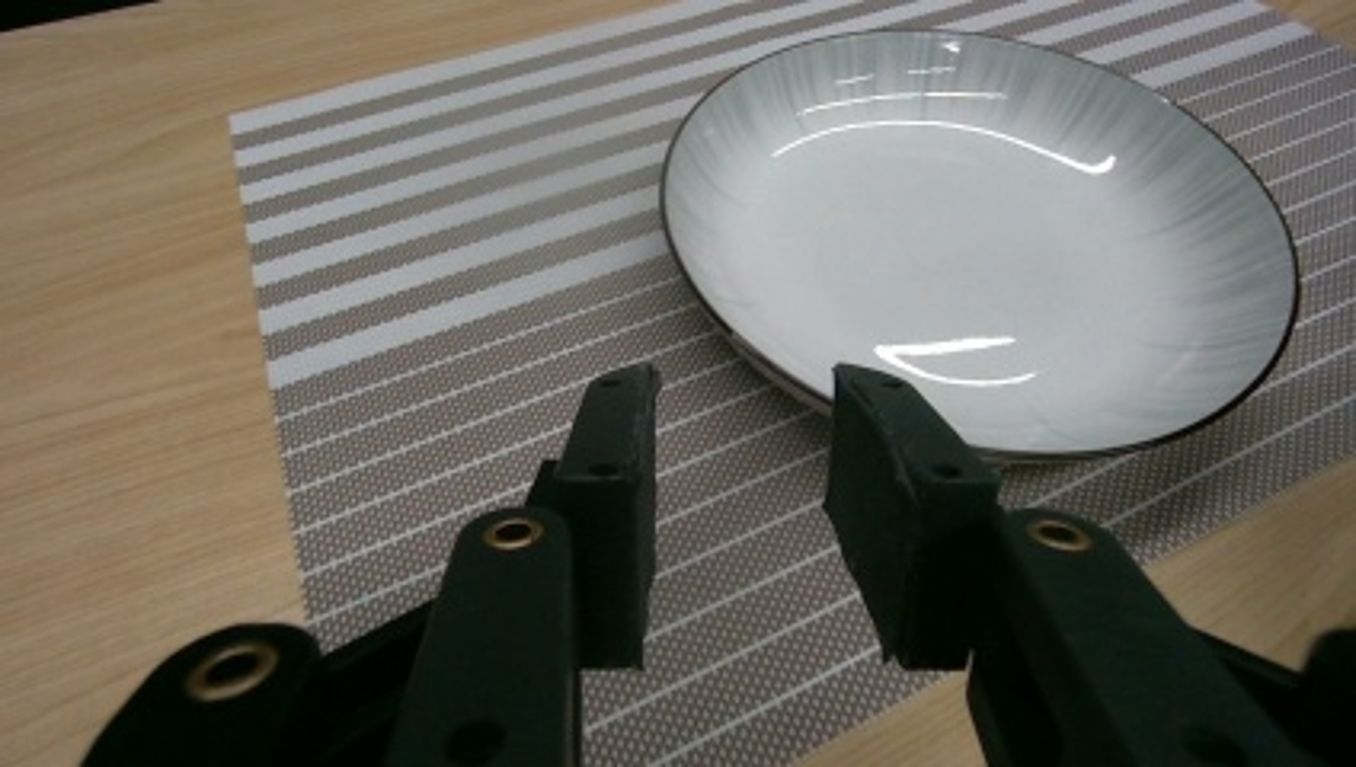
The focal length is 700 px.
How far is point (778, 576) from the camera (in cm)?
17.4
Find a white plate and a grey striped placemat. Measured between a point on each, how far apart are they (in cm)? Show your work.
White plate: pixel (964, 218), depth: about 23.7 cm
Grey striped placemat: pixel (468, 279), depth: about 23.2 cm
Offset across the image: about 16.9 cm
Depth offset = 23.7 - 23.2 = 0.5 cm
Total distance = sqrt(offset across the image^2 + depth offset^2) = sqrt(16.9^2 + 0.5^2) = 16.9 cm
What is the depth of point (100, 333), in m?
0.22
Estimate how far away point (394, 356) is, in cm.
21.4
